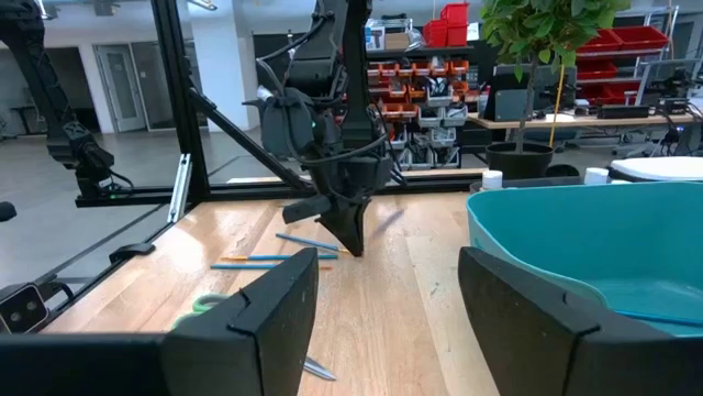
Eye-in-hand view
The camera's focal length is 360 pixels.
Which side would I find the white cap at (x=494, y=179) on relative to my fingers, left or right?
right

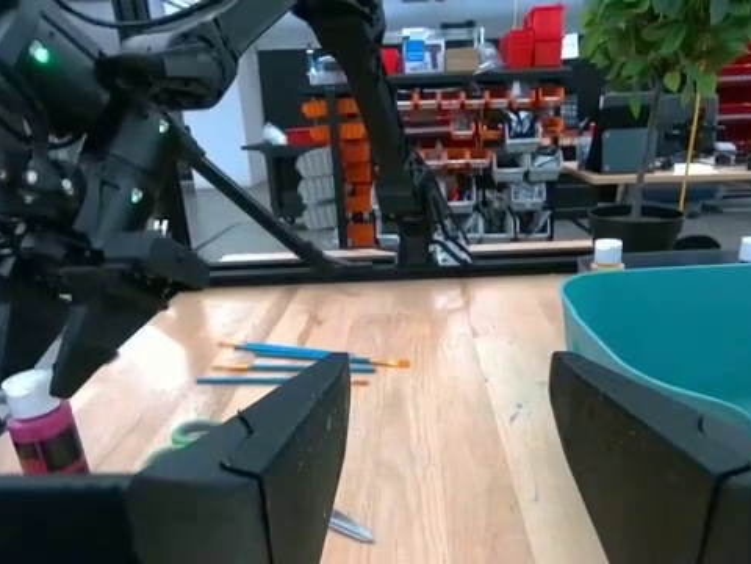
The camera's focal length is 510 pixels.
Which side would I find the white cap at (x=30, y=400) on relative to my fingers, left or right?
left

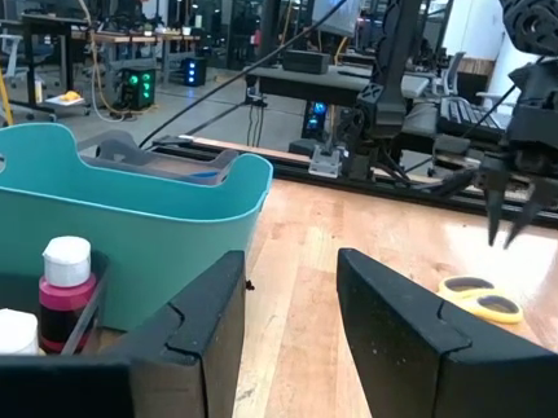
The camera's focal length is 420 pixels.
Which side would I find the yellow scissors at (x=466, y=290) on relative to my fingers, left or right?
right

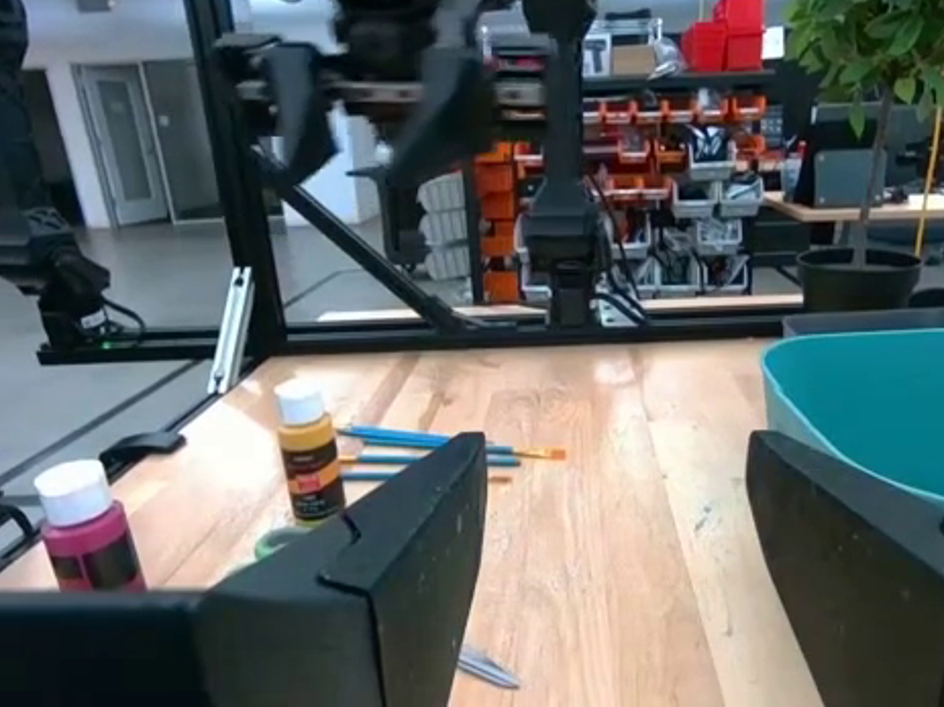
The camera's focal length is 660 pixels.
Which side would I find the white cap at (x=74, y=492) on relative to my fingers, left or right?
left

